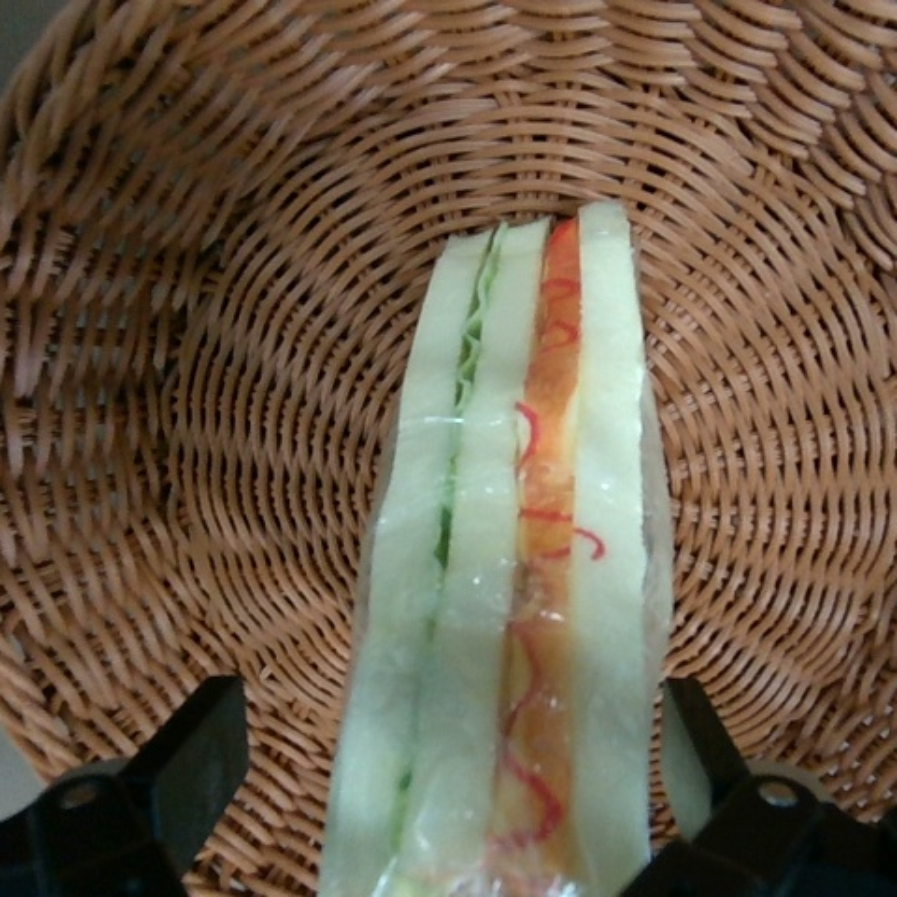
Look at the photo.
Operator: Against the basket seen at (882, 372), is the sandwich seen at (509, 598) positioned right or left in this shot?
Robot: Left
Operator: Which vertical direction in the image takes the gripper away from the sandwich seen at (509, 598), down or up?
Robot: Down
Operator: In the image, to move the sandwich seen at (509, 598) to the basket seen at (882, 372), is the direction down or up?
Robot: Up
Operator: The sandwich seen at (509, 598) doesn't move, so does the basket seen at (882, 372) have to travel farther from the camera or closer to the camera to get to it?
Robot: Closer
